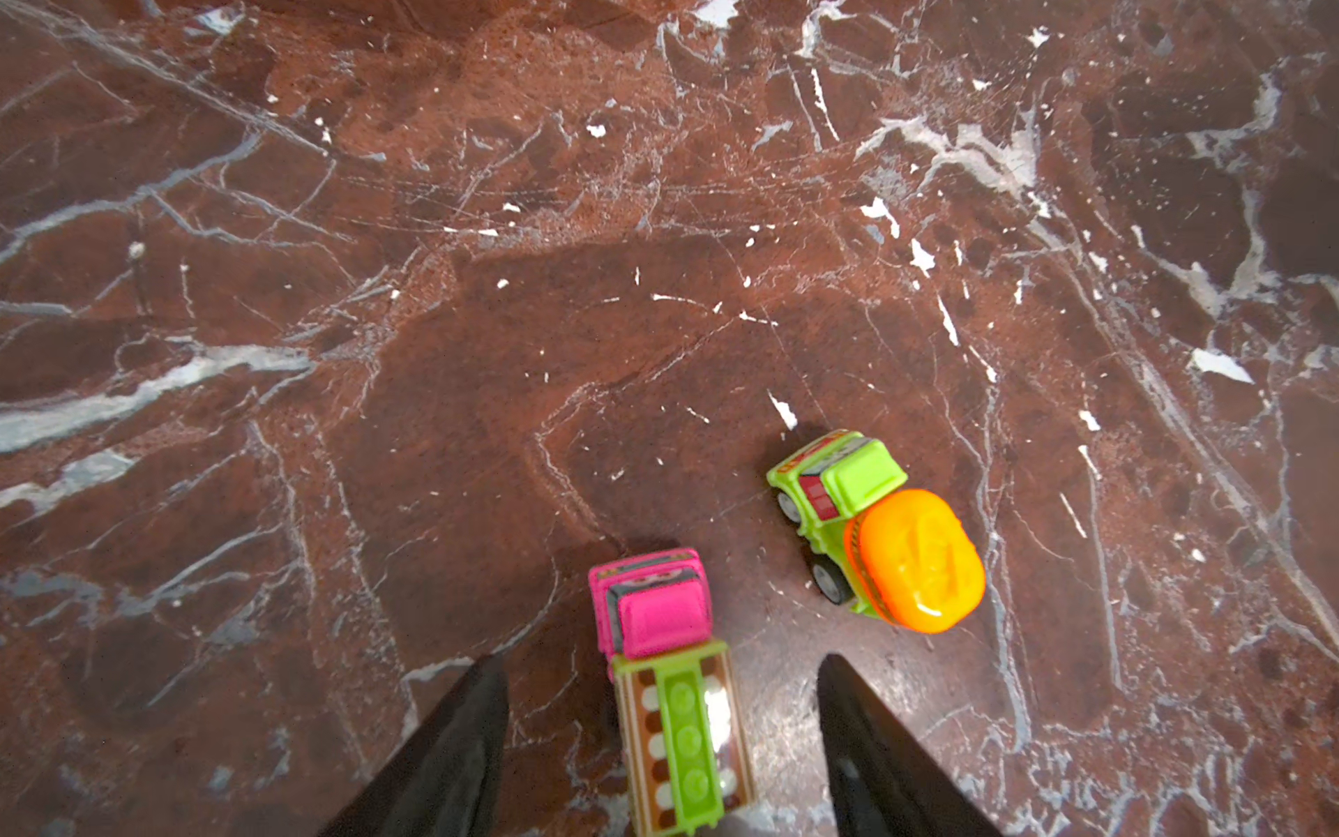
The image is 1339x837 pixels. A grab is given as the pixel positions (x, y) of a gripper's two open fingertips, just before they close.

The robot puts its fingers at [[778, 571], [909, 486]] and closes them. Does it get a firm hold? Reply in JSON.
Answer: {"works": true}

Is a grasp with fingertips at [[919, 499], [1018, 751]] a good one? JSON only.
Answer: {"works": false, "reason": "slips"}

